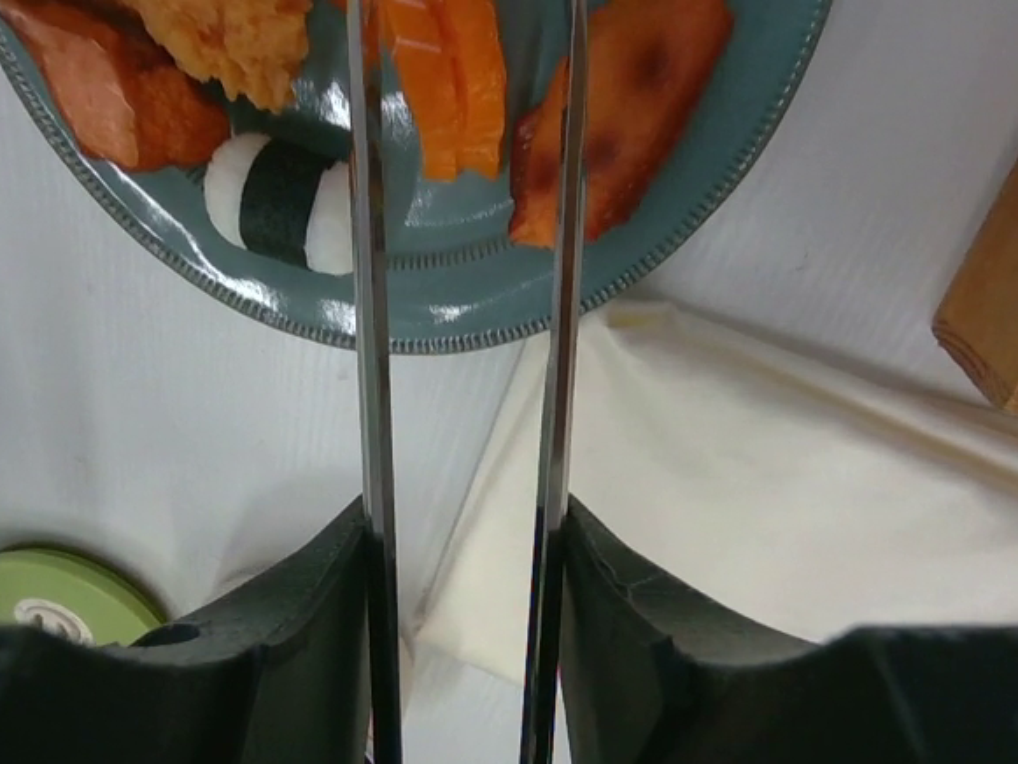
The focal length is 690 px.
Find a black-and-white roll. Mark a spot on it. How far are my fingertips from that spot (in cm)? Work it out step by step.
Where the fingertips would meet: at (466, 500), depth ≈ 14.9 cm
Black-and-white roll: at (277, 197), depth ≈ 18.3 cm
Ahead = object depth - fingertip depth = 18.3 - 14.9 = 3.4 cm
Right of the fingertips ≈ -5.1 cm
Down from the fingertips ≈ -7.7 cm
Total distance = √(ahead² + right² + down²) = √(3.4² + (-5.1)² + (-7.7)²) = 9.8 cm
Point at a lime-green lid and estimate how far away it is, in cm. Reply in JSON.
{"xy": [56, 591], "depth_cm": 34.5}
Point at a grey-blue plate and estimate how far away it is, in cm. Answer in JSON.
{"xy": [468, 290], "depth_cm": 21.2}
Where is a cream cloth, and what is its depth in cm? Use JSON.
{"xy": [827, 500], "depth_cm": 22.7}
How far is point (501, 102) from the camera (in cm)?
17.2
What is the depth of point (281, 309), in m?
0.222
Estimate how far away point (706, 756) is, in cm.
5.4
